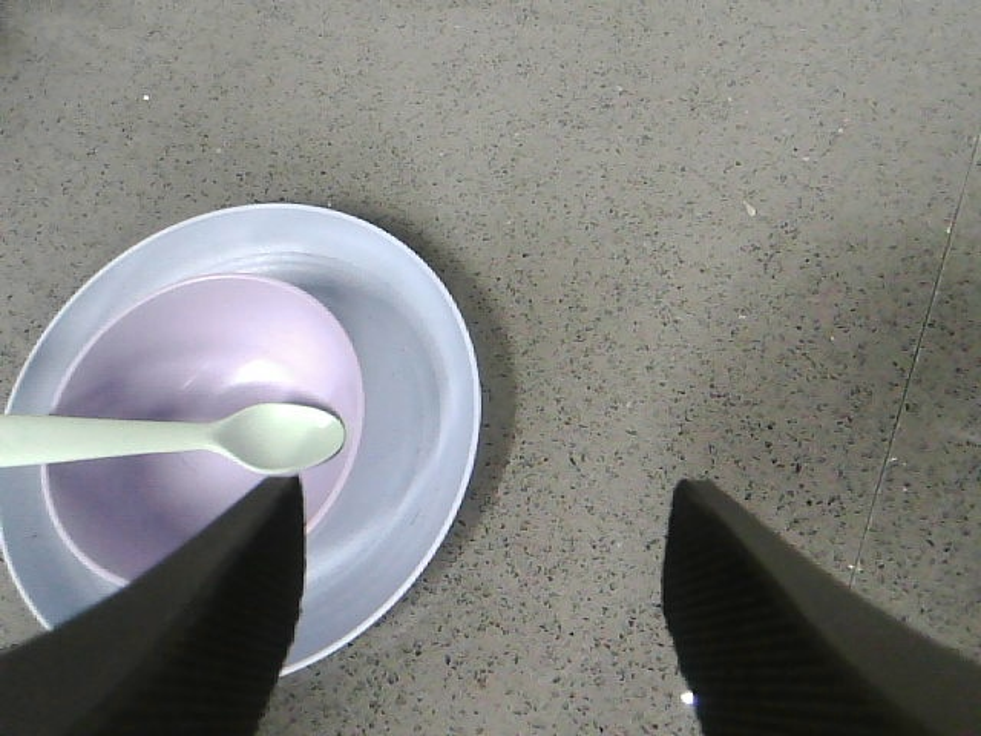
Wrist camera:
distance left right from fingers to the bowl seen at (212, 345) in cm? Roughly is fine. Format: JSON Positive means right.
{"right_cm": -13}
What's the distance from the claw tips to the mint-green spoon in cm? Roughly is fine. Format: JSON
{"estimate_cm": 24}
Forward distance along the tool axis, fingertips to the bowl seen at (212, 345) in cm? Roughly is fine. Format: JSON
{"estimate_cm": 23}
